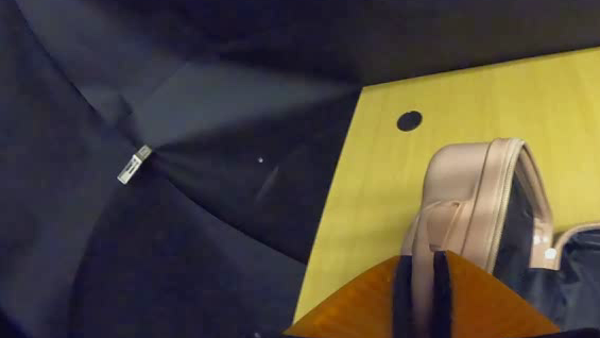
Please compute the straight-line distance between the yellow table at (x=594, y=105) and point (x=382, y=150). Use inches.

Approximately 14.9 inches

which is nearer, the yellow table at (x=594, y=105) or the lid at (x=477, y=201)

The lid

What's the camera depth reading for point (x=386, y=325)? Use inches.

Approximately 3.8 inches

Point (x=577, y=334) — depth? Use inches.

Approximately 2.4 inches

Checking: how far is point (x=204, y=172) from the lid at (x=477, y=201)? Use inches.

Approximately 24.7 inches

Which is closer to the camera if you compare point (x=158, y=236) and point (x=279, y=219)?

Point (x=158, y=236)

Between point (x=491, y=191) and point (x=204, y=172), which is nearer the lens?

Point (x=491, y=191)

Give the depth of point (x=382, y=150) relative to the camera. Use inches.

Approximately 23.2 inches

